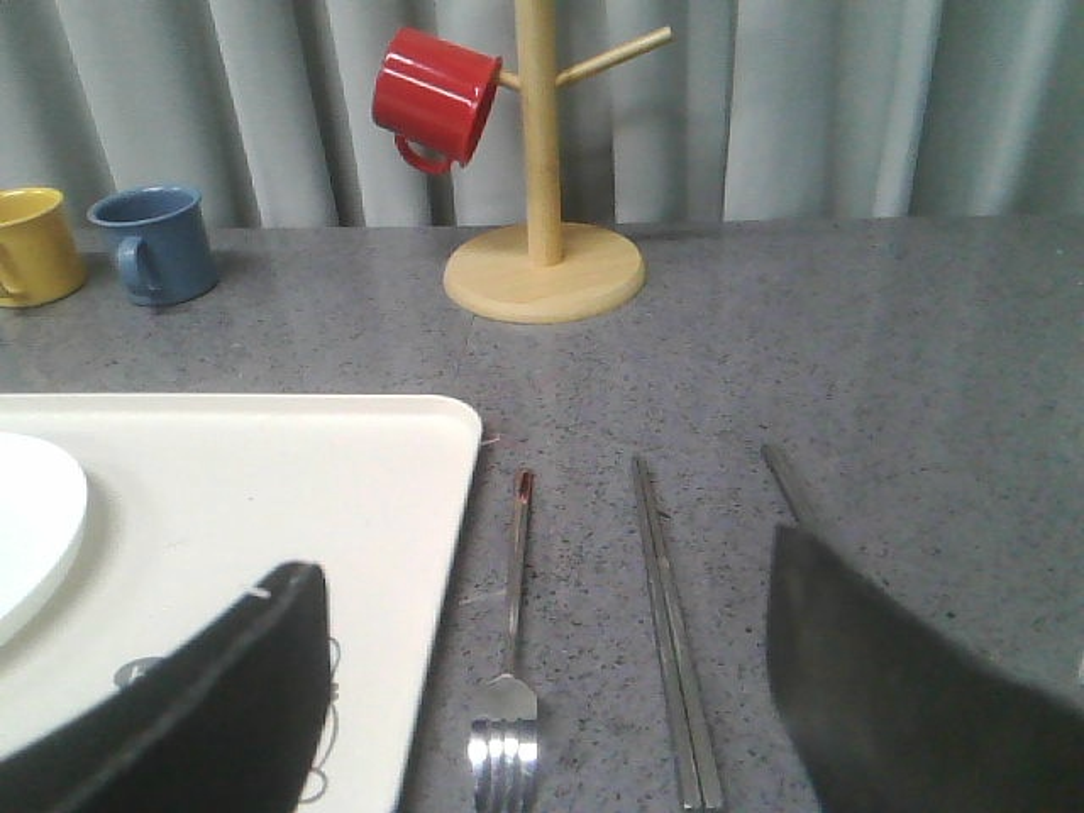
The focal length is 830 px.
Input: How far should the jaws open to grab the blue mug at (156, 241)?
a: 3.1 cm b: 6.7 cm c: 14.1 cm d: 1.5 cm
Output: b
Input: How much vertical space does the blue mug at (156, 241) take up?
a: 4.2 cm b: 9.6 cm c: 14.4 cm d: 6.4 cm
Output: d
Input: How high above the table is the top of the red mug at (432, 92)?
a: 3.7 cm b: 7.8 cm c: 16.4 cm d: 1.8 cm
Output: c
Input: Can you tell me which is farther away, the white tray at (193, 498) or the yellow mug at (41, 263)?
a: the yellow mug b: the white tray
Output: a
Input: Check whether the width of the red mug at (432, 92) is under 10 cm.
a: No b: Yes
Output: b
